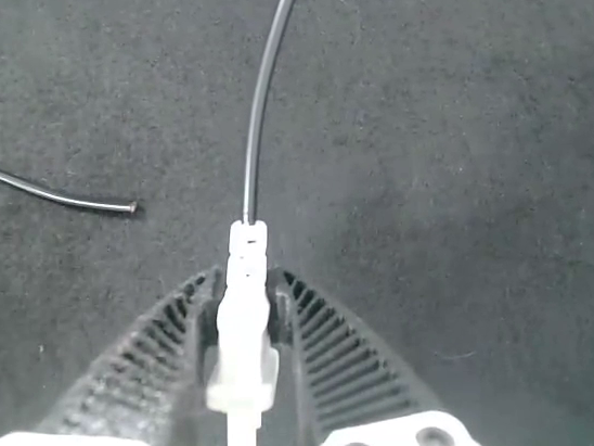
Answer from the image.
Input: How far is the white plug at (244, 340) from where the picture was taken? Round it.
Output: 11 cm
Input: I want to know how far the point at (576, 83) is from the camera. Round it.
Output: 19 cm
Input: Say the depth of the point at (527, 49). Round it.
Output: 19 cm
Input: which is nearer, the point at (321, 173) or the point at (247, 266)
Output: the point at (247, 266)
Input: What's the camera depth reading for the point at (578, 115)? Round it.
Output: 19 cm
